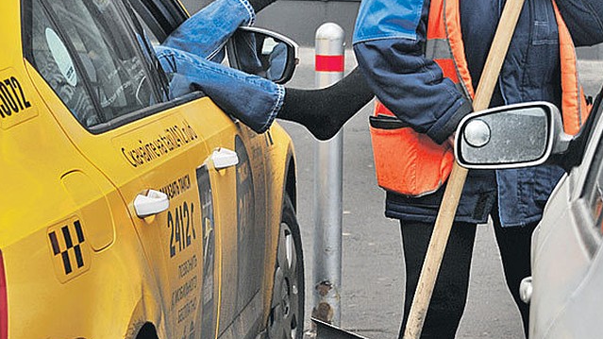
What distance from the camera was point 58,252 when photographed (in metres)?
2.71

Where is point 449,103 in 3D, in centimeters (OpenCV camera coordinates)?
(41, -18, 422)

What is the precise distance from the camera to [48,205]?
2.75 m

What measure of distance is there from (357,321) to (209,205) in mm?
2665

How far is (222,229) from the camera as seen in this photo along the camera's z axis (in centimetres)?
404

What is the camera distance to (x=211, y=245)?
3.90 meters

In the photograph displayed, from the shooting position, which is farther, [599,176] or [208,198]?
[208,198]

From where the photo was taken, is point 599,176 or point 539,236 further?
point 539,236

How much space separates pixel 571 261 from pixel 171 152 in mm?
1543

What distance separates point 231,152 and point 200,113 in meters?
0.14

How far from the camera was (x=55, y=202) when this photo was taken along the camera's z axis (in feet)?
9.15

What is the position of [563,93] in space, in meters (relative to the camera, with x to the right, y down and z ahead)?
(0.76, -0.22, 4.39)

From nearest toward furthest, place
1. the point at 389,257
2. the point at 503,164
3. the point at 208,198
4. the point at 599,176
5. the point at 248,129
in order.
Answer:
the point at 599,176 < the point at 503,164 < the point at 208,198 < the point at 248,129 < the point at 389,257

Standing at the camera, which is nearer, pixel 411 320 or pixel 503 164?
pixel 503 164

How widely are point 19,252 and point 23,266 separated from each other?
0.02 meters

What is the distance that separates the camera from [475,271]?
7532 mm

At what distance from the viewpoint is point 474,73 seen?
4389 mm

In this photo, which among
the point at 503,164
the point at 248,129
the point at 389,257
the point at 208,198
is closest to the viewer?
the point at 503,164

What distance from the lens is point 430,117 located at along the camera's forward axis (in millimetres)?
4225

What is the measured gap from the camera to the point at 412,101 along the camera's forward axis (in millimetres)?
4225

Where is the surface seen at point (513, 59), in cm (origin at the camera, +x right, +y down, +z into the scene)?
(61, -32, 431)

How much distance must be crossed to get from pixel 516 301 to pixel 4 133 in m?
2.19

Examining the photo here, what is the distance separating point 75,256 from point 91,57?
886 millimetres
